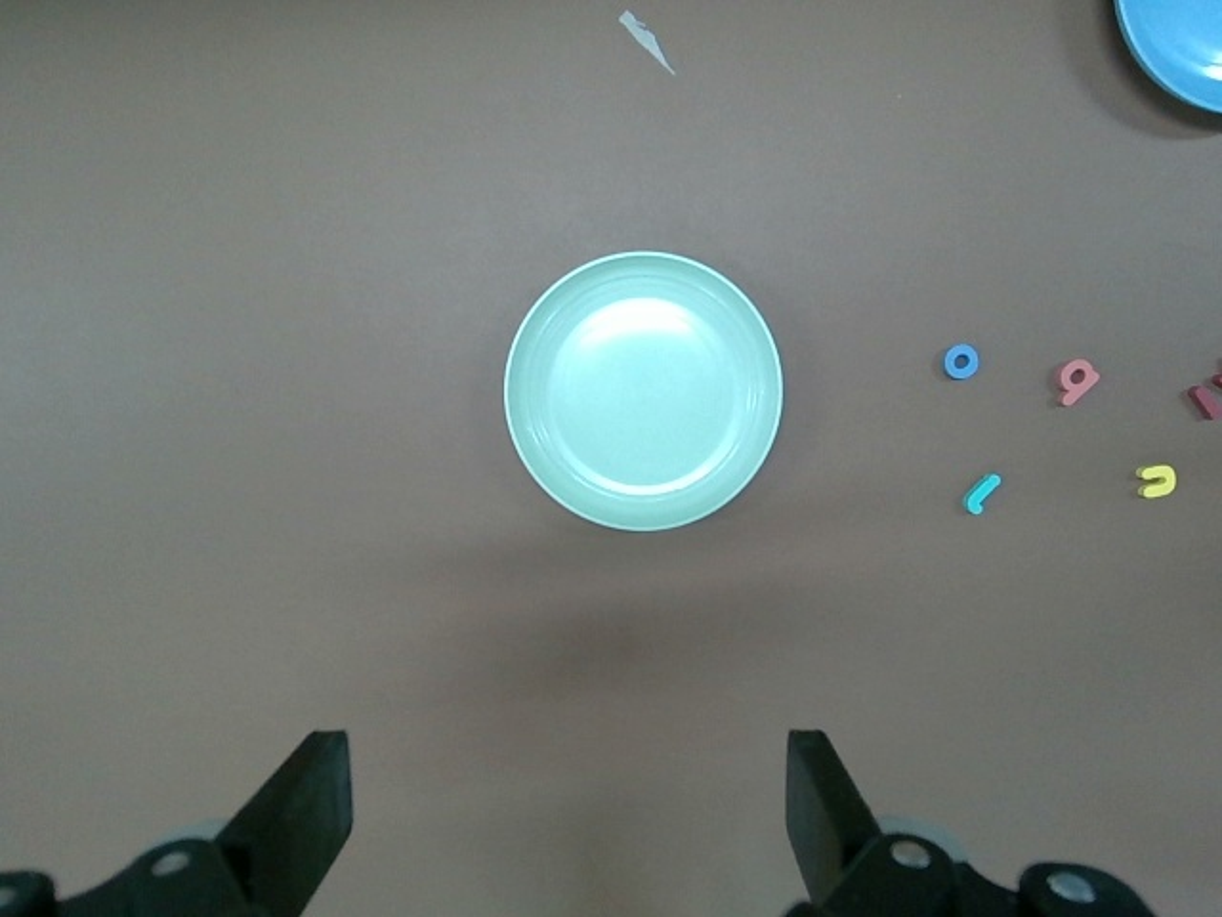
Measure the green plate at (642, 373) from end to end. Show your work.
Physical size ≈ 19.7 cm
Edge pixels: (643, 253), (643, 530)
Size in the image = 530 - 253 = 277 px
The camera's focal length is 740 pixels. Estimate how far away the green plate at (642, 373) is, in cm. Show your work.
Depth = focal length * physical size / size in the image = 740 * 19.7 / 277 = 52.6 cm
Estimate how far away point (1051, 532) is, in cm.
56.3
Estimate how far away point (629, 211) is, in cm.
53.3
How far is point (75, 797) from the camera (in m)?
0.603
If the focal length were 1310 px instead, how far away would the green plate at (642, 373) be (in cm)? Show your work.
Depth = focal length * physical size / size in the image = 1310 * 19.7 / 277 = 93.2 cm
